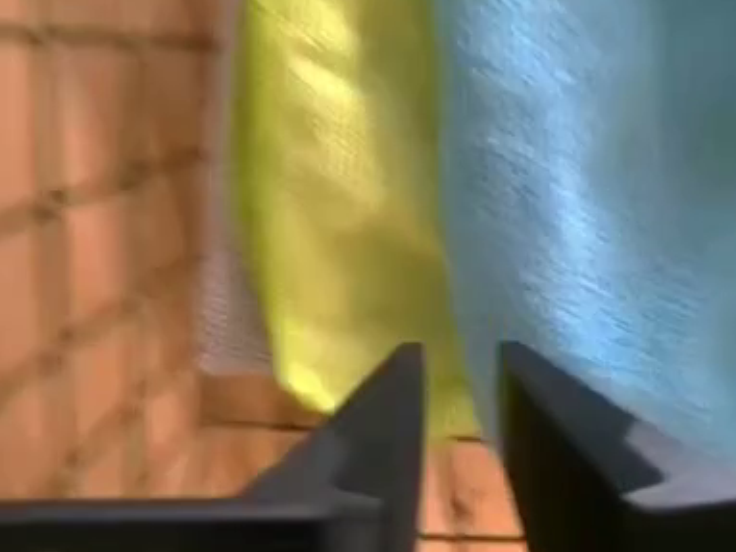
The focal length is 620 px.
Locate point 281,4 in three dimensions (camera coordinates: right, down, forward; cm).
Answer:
(-2.0, -6.4, 14.6)

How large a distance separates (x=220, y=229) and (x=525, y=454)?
0.395 feet

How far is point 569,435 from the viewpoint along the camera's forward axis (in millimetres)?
73

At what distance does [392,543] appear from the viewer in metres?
0.076

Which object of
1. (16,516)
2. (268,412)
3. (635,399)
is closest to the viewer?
(16,516)

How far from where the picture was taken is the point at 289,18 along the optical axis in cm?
14.7

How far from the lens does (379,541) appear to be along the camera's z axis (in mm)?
65

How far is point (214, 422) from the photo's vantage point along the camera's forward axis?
0.677ft

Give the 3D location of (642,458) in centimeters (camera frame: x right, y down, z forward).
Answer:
(2.9, 1.9, 6.4)

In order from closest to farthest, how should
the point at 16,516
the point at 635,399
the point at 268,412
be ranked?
the point at 16,516, the point at 635,399, the point at 268,412

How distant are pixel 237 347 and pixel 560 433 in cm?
13.5

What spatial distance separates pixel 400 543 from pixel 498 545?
0.544 feet

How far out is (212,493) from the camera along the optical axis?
21.5 centimetres

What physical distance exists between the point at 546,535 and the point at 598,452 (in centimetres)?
2.4

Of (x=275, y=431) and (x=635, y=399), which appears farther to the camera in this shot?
(x=275, y=431)

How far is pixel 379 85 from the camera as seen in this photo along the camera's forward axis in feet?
0.505

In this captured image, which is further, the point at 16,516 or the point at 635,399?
the point at 635,399

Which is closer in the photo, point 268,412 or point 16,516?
point 16,516

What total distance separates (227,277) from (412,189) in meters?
0.064

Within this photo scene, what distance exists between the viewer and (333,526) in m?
0.043

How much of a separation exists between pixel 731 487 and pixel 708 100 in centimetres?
12.1

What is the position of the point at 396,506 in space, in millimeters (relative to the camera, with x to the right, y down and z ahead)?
(4, 29, 78)

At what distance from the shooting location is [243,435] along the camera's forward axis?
8.18 inches
